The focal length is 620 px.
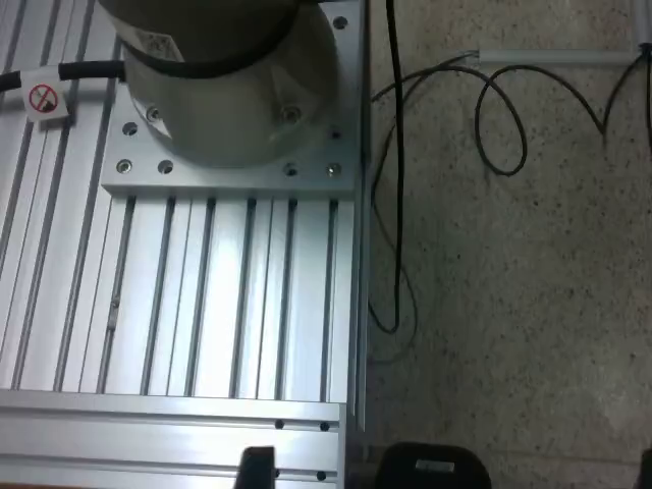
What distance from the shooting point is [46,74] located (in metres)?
0.473

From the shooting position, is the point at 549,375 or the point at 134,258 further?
the point at 549,375

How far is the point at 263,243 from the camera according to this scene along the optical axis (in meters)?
0.451

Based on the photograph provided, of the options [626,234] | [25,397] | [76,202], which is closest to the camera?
[25,397]

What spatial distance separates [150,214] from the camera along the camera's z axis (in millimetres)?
462

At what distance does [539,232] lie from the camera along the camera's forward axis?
1.254 meters

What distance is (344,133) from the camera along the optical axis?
452mm

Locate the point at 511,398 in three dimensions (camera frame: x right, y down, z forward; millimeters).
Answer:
(346, 282, 1161)

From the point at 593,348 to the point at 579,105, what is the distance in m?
0.518

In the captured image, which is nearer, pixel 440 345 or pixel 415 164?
pixel 440 345

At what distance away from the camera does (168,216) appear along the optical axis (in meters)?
0.462

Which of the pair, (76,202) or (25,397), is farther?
(76,202)

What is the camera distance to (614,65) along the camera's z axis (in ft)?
4.450

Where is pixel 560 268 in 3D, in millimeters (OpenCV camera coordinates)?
(462, 43, 1229)

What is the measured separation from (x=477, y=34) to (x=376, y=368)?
780 mm

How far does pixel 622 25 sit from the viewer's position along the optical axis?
4.540 feet

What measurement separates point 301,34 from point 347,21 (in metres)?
0.119

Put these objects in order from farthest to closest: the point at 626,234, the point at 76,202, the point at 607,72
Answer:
the point at 607,72 → the point at 626,234 → the point at 76,202

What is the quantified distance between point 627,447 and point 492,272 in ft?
1.273

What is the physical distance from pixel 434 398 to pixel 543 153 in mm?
558

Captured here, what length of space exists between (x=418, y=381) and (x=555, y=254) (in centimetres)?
37.3

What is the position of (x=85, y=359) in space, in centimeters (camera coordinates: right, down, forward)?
(-16.5, 7.8, 43.2)

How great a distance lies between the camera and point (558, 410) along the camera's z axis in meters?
1.149
